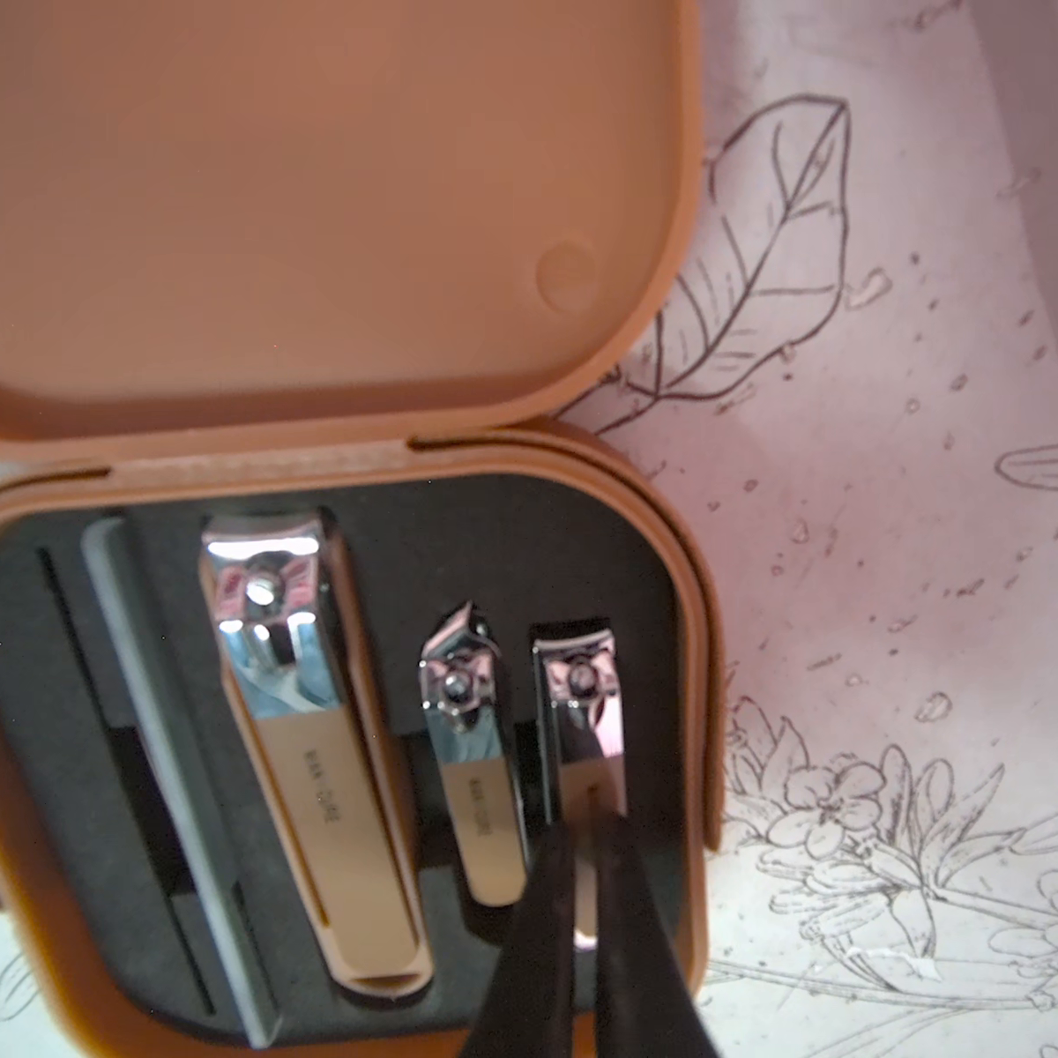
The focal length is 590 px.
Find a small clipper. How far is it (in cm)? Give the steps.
Pixel: (459, 655)
Edges: (438, 761), (508, 751)
Apparent span = √((508 - 438)² + (761 - 751)²) = 71 px
True span ≈ 1.1 cm
Depth = focal length × true span / apparent span = 590 × 1.1 / 71 = 9.1 cm
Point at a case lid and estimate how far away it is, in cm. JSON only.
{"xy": [118, 229], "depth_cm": 7.1}
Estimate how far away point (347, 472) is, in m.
0.072
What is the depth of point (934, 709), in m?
0.108
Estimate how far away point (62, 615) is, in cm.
8.1
